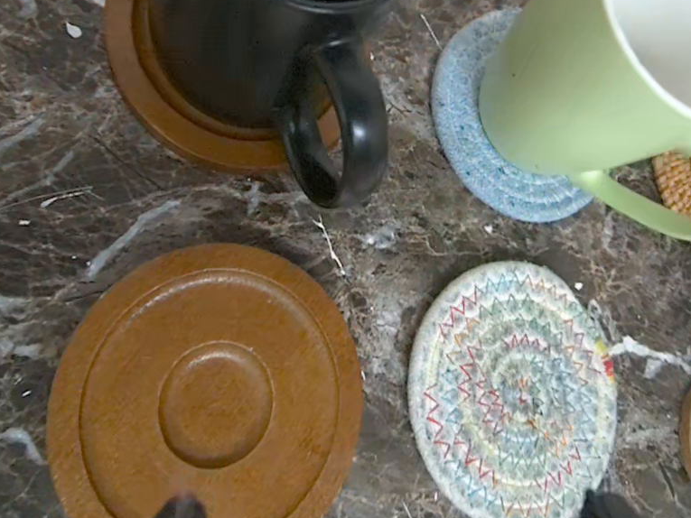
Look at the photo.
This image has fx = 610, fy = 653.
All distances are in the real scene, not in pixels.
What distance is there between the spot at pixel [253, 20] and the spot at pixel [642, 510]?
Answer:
26.9 centimetres
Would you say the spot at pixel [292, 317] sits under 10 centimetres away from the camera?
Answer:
Nope
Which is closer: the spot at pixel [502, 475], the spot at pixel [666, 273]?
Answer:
The spot at pixel [502, 475]
